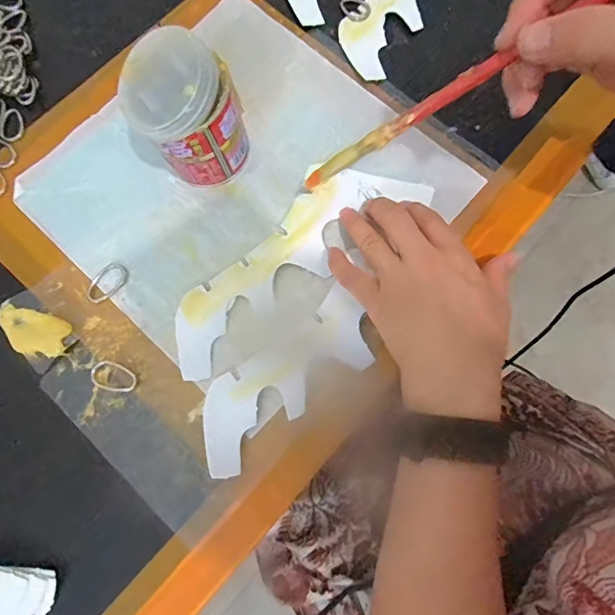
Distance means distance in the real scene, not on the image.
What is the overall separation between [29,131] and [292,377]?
0.969 ft

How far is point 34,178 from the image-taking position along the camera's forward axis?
1.094 feet

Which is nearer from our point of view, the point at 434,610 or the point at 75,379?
the point at 434,610

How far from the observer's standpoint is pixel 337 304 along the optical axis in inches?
11.95

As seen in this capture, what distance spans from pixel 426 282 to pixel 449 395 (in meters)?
0.067

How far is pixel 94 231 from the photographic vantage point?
0.328 meters

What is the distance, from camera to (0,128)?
34.8 centimetres

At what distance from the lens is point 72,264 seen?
1.065ft

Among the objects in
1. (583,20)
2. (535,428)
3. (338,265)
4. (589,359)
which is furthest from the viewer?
(589,359)

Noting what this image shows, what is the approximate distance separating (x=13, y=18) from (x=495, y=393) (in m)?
0.487

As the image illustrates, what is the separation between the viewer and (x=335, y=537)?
0.409m

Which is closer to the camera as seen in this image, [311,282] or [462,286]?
[462,286]

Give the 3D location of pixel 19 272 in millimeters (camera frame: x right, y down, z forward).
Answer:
(-218, -26, 322)

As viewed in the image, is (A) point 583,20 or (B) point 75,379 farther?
(B) point 75,379

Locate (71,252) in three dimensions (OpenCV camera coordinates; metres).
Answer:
(-0.181, -0.042, 0.326)

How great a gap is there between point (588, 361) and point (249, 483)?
1.140 m

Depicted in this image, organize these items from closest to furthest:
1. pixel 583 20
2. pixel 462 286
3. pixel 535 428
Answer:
1. pixel 583 20
2. pixel 462 286
3. pixel 535 428

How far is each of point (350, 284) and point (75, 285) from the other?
0.677ft

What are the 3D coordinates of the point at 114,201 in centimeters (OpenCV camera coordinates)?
(-15.1, -8.3, 33.2)

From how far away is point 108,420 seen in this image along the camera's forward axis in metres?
0.299

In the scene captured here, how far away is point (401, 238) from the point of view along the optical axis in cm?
26.9

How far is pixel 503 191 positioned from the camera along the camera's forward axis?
1.082ft

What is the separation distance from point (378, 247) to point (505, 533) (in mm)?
234
